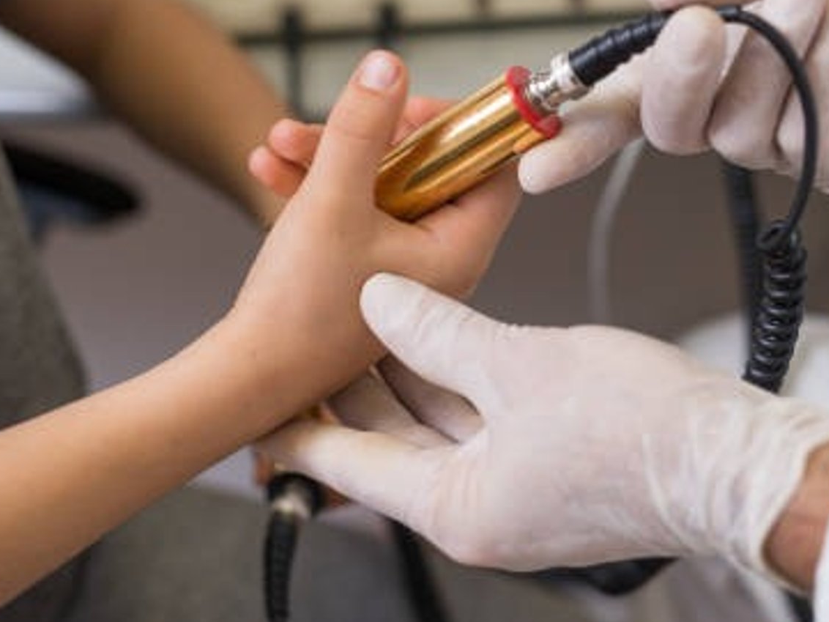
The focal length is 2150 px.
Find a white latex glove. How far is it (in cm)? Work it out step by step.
Pixel: (556, 440)
Opposite edges: (264, 440), (800, 474)
Span in pixels = √((800 − 264)² + (474 − 440)²) = 537 px
Actual span ≈ 18.3 cm
Depth = focal length × actual span ÷ span in pixels = 2150 × 18.3 ÷ 537 = 73.3 cm
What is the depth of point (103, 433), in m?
0.784
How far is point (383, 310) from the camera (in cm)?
76.6
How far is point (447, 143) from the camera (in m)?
0.765
